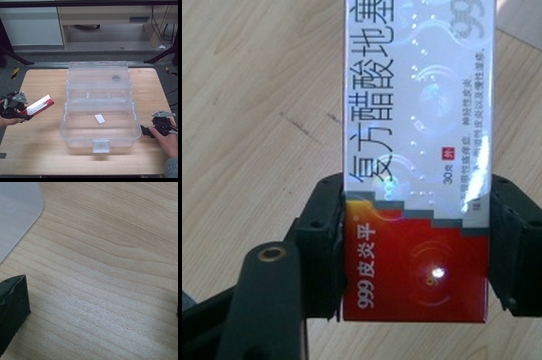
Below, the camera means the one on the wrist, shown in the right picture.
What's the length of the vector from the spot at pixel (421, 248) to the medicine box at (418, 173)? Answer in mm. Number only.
20
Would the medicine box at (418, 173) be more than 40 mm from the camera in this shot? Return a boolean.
true
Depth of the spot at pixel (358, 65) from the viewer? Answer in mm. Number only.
84
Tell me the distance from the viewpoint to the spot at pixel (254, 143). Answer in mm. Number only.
249
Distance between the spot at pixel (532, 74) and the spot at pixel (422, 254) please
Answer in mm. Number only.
189
